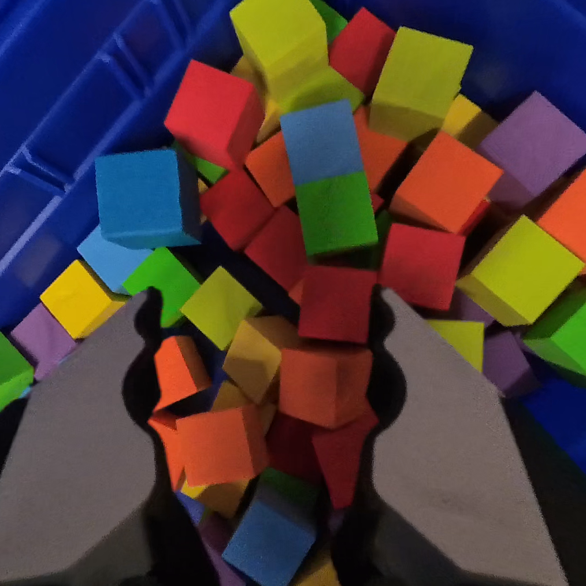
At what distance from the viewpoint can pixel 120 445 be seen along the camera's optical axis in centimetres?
7.6

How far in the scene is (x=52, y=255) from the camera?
0.628 feet

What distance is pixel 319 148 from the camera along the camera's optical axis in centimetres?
17.0

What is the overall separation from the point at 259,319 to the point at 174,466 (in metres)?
0.07

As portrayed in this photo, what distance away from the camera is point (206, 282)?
19.2cm

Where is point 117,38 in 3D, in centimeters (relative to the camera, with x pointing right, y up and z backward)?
(-5.7, 7.9, -15.4)

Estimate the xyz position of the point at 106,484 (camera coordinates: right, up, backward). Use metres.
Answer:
(-0.030, -0.030, -0.069)

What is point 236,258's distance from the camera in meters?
0.21

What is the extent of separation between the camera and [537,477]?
7.4cm

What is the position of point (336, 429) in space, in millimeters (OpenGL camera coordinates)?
(15, -51, -166)

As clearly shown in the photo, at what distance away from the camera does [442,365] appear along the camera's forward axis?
0.328ft

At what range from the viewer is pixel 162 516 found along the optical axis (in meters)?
0.07

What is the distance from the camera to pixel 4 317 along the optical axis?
0.19 metres
